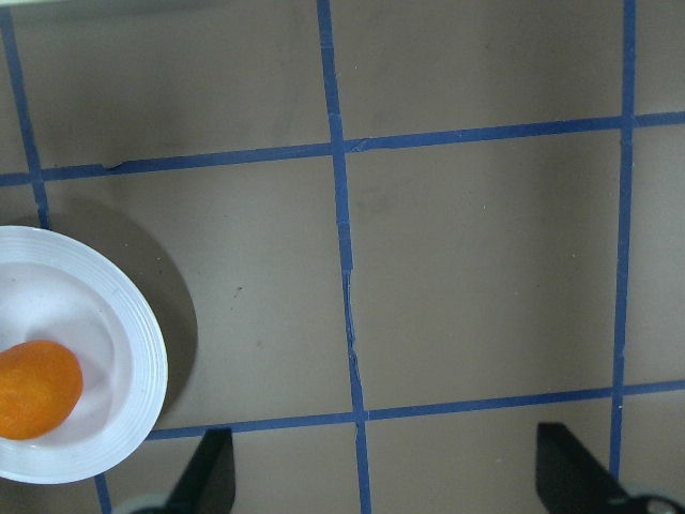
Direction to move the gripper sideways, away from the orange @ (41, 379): right.
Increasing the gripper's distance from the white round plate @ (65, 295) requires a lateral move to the right.
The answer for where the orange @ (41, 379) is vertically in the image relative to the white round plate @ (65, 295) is down.
